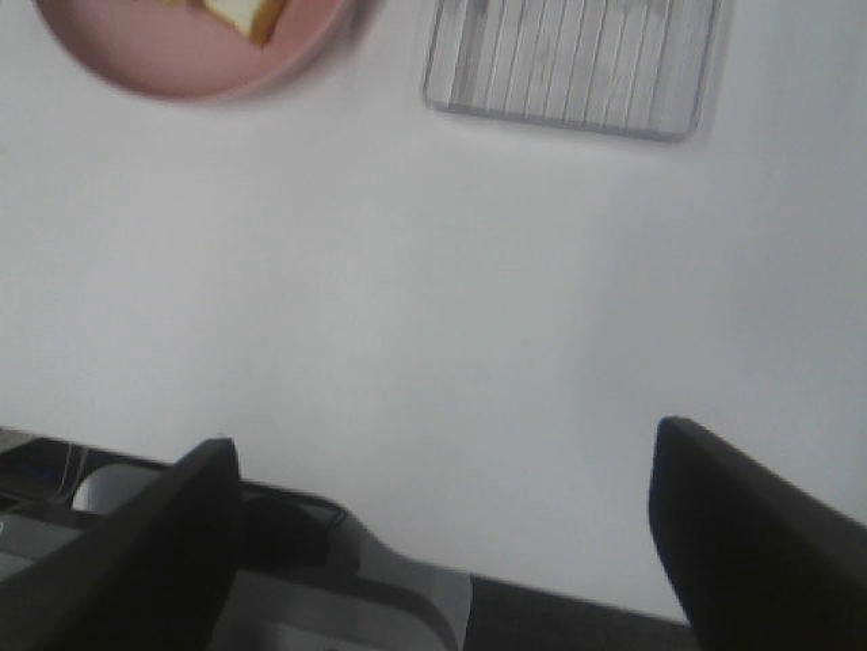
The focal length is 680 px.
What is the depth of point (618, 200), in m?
0.365
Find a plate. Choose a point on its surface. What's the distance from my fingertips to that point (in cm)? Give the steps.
Where the fingertips would meet: pixel (435, 477), depth ≈ 12.0 cm
Plate: pixel (152, 48), depth ≈ 40.3 cm
Forward = object depth − fingertip depth = 40.3 − 12.0 = 28.3 cm
Right of the fingertips ≈ -16.6 cm
Down from the fingertips ≈ -18.0 cm
Distance = √(forward² + right² + down²) = √(28.3² + (-16.6)² + (-18.0)²) = 37.4 cm
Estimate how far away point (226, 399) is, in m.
0.400
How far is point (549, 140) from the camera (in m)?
0.371
